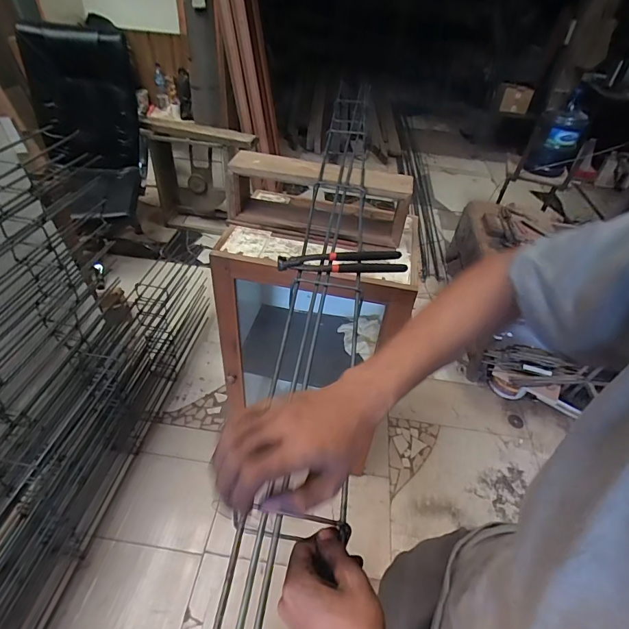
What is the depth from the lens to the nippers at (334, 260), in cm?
68.1
